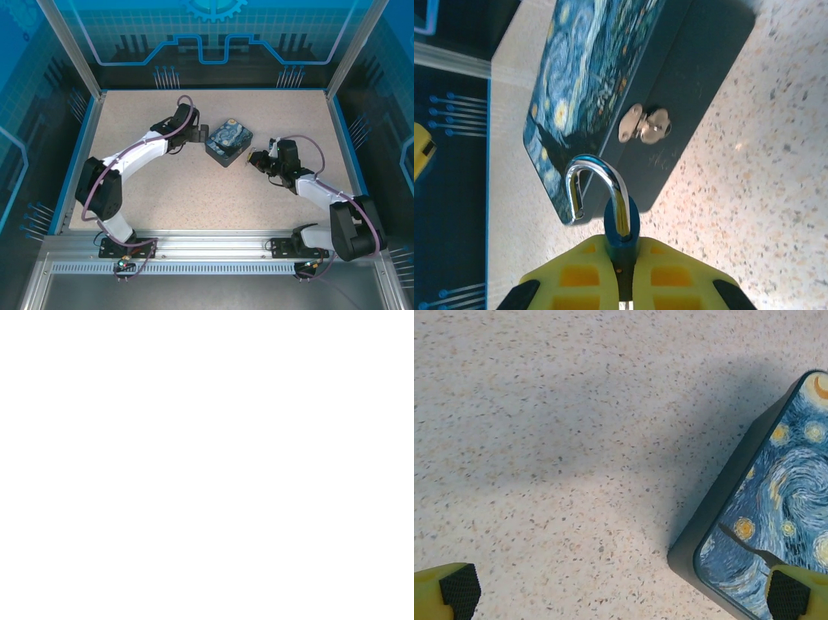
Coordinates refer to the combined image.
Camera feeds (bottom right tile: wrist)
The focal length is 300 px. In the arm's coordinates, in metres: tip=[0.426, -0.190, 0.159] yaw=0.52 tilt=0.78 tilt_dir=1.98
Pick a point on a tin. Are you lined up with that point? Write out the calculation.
Tin: at (783, 509)
Going straight down, the gripper lands at: (601, 569)
Gap right in the image ≈ 0.107 m
Gap up in the image ≈ 0.036 m
Image right, in the arm's axes = (cos(yaw), sin(yaw)) = (cos(0.52), sin(0.52)) = (0.868, 0.497)
Image up, in the arm's axes = (-sin(yaw), cos(yaw)) = (-0.497, 0.868)
Move = gap right · image right + gap up · image up = 0.107 · (0.868, 0.497) + 0.036 · (-0.497, 0.868) = (0.075, 0.084) m
Goal = tip + move = (0.426, -0.190) + (0.075, 0.084) = (0.501, -0.106) m
Length of the move = √(0.075² + 0.084²) = 0.113 m
Lined up (within 0.02 m)? 0.113 ≥ 0.02, so no
